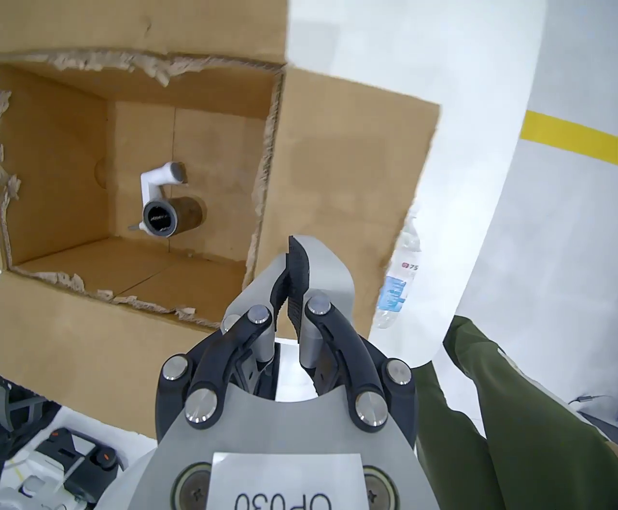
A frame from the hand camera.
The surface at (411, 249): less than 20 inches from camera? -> Yep
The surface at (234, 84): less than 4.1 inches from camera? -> Nope
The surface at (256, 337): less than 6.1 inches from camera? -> Yep
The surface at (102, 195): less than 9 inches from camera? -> Nope
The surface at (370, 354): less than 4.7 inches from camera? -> Yep
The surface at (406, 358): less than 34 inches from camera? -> Yep
